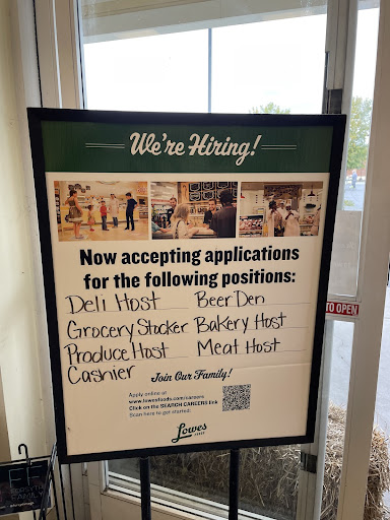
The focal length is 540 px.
<question>What is the Euclidean distance between the black picture frame at (x=49, y=258) and the green header banner at (x=186, y=147)?
A) 0.36m
B) 0.18m</question>
<answer>A</answer>
<question>From this vantage point, how far off is the green header banner?
A) 1.08m
B) 0.66m
C) 0.40m</question>
<answer>A</answer>
<question>Ignore everything else; how wide is the framed sign at (x=184, y=276)?
A) 0.61m
B) 0.32m</question>
<answer>A</answer>
